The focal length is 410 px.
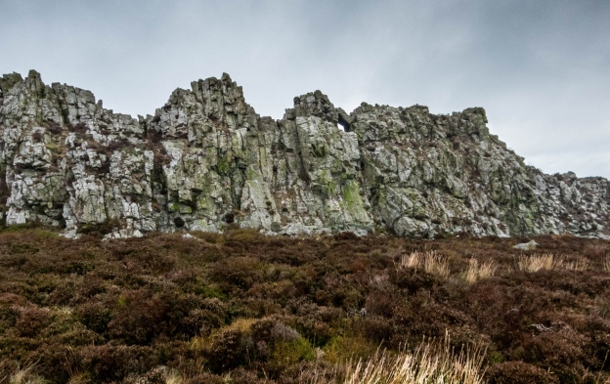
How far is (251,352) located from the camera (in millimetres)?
6803

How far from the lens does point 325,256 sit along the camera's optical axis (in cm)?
1581

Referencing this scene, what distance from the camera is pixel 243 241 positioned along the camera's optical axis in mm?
20226

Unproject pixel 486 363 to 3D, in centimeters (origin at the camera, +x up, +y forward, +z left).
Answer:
(-275, 647, -282)

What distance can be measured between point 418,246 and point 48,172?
3246 centimetres

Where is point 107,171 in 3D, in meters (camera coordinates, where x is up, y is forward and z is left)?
(1.80, 37.85, 19.14)

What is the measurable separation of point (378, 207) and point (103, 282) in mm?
43164

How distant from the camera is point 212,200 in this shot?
4247 cm

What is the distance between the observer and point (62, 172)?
116ft

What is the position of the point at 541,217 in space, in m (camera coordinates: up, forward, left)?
(-4.17, 62.39, -33.87)

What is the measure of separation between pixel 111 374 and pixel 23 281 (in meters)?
6.77

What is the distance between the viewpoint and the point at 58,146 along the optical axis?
125 ft

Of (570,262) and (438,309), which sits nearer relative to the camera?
(438,309)

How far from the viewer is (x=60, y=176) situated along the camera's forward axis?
115 ft

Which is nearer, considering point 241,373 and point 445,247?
point 241,373

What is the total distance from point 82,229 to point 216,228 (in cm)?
1569

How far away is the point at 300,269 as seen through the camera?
12.7 meters

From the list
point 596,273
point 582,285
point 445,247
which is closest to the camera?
point 582,285

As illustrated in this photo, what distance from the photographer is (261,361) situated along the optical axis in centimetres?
663

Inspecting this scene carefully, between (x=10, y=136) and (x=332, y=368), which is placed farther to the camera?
(x=10, y=136)

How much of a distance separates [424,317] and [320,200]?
4057 centimetres

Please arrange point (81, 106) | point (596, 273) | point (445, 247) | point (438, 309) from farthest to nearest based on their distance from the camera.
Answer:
point (81, 106) > point (445, 247) > point (596, 273) > point (438, 309)

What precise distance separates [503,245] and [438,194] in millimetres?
31626
